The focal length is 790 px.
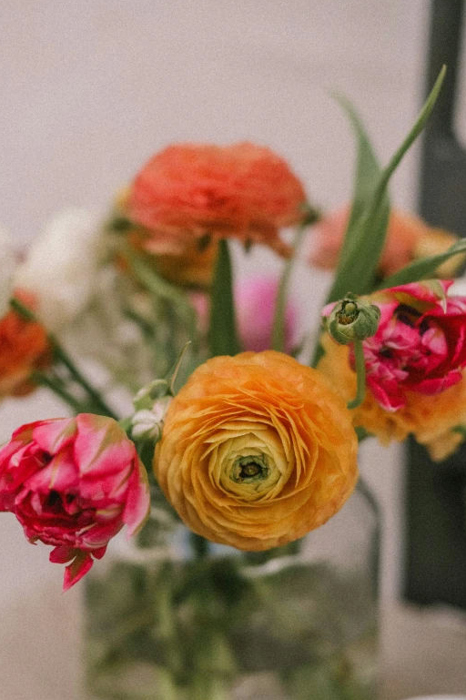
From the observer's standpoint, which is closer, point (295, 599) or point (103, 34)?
point (295, 599)

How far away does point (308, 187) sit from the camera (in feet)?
2.65

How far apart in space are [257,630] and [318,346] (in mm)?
161

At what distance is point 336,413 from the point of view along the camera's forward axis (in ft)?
0.84

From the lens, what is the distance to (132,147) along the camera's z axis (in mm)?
793

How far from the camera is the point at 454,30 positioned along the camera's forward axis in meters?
0.65

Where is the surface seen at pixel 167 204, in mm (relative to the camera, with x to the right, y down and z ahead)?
(-31, -68, 368)

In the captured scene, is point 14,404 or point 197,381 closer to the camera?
point 197,381

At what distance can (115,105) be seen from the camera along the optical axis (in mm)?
780

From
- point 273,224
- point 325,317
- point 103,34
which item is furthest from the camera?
point 103,34

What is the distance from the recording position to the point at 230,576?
1.36ft

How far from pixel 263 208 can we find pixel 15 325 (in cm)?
14

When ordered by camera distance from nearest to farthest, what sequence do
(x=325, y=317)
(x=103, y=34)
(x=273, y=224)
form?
(x=325, y=317) < (x=273, y=224) < (x=103, y=34)

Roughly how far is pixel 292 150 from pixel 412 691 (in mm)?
516

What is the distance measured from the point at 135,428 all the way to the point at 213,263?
19 centimetres

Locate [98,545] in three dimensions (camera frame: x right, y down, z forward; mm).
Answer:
(-41, 60, 241)

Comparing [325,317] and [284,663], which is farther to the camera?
[284,663]

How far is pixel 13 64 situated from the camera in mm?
744

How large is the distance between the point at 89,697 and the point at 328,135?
0.57 metres

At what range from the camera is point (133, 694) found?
0.42 metres

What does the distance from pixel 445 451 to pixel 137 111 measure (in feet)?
1.77

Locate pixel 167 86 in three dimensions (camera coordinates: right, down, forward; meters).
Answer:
(-0.07, -0.26, 0.78)

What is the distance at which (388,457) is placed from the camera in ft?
2.44
